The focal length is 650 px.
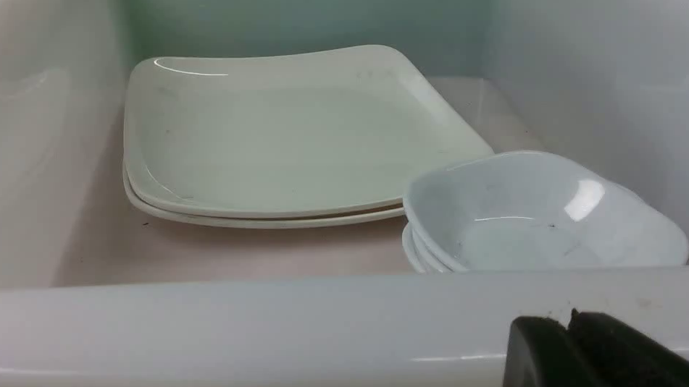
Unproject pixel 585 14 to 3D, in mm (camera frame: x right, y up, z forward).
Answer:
(159, 119, 441)

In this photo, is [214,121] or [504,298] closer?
[504,298]

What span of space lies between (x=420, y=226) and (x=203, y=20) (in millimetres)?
324

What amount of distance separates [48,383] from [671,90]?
33.9 centimetres

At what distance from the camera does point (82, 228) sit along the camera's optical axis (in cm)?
38.1

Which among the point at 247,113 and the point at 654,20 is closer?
the point at 654,20

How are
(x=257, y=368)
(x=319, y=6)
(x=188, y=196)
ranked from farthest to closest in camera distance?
(x=319, y=6)
(x=188, y=196)
(x=257, y=368)

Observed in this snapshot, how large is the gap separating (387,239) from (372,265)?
0.025 metres

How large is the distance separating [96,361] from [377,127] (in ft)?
1.247

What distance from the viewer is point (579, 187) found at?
36.5 cm

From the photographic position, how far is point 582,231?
13.98 inches

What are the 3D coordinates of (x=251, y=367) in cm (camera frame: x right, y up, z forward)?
(-1.9, -3.6, 13.4)

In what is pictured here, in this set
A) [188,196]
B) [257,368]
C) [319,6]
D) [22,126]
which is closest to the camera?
[257,368]

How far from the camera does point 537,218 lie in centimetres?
37.0

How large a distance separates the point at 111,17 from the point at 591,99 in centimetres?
35.7

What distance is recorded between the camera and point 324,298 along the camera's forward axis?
0.148 meters

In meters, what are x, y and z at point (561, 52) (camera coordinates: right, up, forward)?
(0.153, 0.100, 0.471)

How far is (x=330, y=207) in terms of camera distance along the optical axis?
38.5 centimetres

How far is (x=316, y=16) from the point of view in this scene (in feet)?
1.857

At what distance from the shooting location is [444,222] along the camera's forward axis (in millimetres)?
354

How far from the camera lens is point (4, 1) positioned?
311 millimetres

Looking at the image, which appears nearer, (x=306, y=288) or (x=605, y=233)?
(x=306, y=288)

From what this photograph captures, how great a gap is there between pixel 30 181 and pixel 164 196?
88 millimetres
